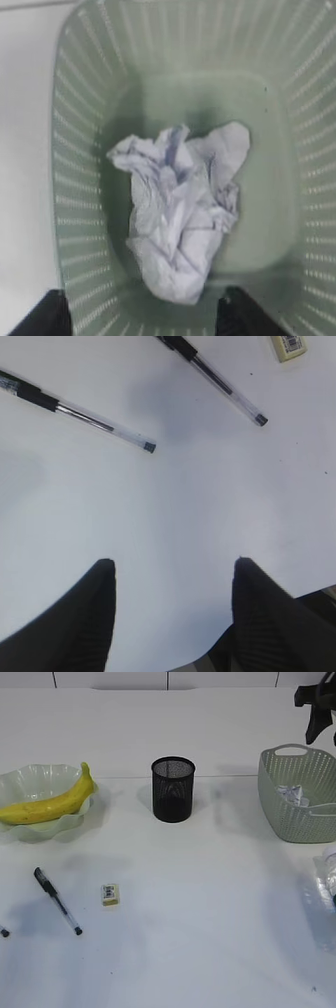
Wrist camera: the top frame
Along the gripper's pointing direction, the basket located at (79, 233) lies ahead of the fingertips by 13.1 cm.
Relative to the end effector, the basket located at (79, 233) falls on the left.
